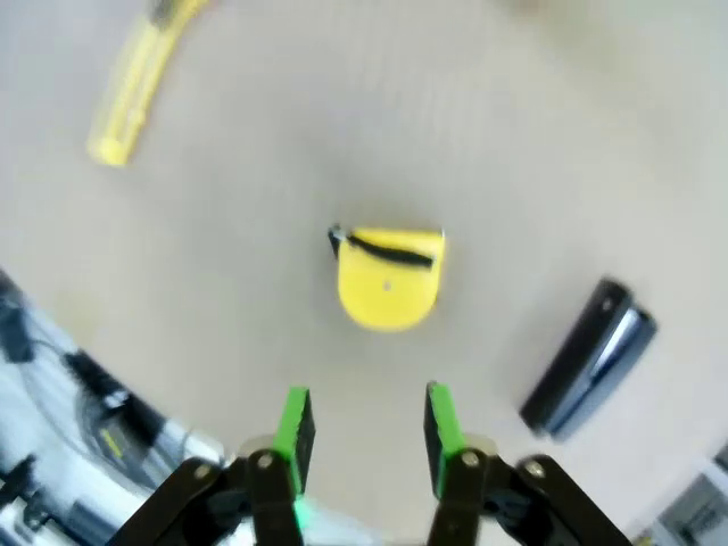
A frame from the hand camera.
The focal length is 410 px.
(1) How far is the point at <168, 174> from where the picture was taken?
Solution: It's about 23.1 cm away.
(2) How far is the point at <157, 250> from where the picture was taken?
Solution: It's about 24.5 cm away.
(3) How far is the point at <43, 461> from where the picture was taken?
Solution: It's about 47.1 cm away.
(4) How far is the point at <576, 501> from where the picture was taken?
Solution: It's about 8.2 cm away.
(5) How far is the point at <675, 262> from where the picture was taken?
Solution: It's about 25.3 cm away.
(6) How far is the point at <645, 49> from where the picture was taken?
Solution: It's about 20.8 cm away.
